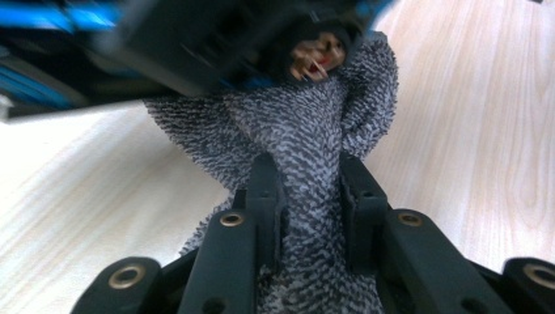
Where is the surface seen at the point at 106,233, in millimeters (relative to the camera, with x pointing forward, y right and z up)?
(129, -78, -35)

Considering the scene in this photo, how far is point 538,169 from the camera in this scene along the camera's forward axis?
0.602ft

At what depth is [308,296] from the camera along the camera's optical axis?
72mm

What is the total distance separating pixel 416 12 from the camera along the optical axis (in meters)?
0.251

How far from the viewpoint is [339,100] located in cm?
10.2

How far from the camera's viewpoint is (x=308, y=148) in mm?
86

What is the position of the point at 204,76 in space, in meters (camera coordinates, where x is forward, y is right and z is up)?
(0.064, -0.016, 0.018)

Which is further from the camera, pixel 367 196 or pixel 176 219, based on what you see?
pixel 176 219

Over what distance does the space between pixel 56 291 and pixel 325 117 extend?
0.128 metres

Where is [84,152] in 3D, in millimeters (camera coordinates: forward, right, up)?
(145, -99, 3)

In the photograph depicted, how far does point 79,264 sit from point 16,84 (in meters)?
0.094

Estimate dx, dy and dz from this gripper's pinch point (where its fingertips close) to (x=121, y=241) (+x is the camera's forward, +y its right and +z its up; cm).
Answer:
(1.4, -8.1, -3.1)

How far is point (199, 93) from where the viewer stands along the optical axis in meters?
0.067

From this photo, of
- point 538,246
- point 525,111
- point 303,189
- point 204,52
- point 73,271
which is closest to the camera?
point 204,52

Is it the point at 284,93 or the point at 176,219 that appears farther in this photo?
the point at 176,219

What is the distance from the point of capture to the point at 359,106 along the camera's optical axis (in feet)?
0.339

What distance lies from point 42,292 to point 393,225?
0.138 m

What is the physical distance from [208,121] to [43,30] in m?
0.050

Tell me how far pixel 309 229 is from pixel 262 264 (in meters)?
0.016

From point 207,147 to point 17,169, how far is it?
0.108 m

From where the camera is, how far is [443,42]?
0.772ft

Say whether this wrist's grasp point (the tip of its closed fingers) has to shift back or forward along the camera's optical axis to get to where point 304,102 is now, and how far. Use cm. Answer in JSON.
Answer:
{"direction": "back", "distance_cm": 2.1}

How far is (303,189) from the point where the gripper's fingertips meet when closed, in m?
0.033

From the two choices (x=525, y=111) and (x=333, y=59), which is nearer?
(x=333, y=59)

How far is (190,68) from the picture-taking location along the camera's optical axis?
0.061 m

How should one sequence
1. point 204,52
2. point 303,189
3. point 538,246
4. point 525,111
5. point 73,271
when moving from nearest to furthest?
point 204,52 → point 303,189 → point 73,271 → point 538,246 → point 525,111

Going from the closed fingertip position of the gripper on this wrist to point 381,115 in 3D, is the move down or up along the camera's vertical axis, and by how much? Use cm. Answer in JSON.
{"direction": "up", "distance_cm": 2.3}
